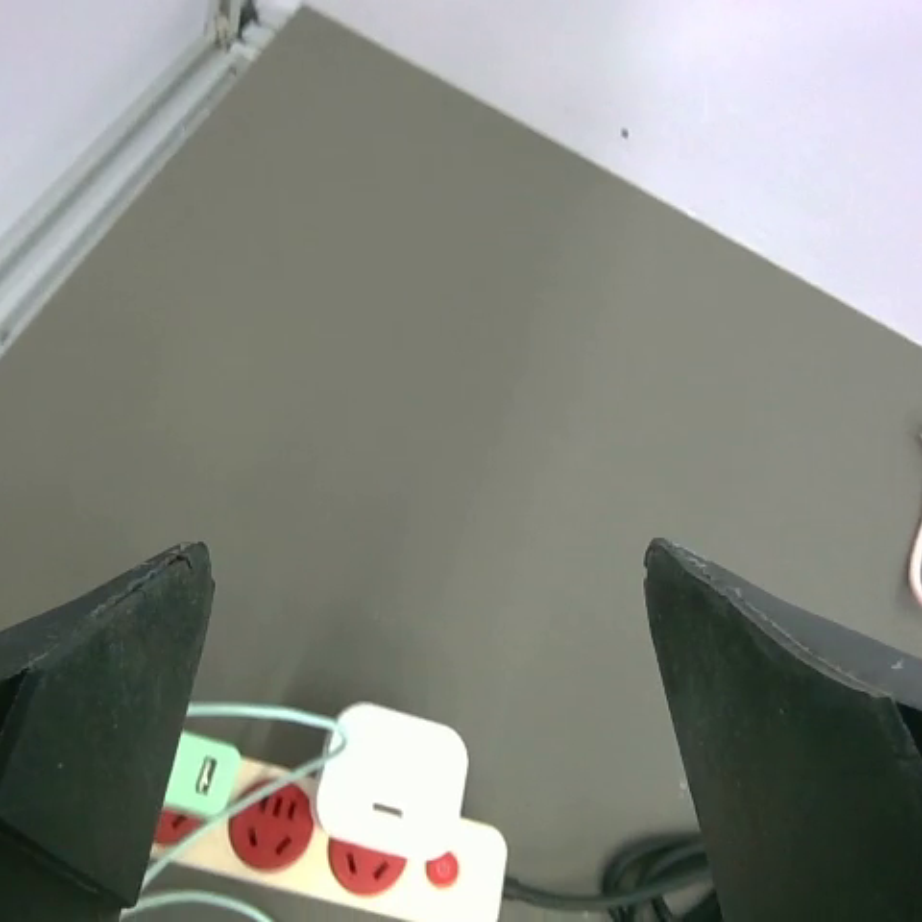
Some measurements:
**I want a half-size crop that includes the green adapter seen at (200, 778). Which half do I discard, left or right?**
Right.

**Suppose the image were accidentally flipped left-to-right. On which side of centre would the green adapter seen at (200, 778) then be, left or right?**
Right.

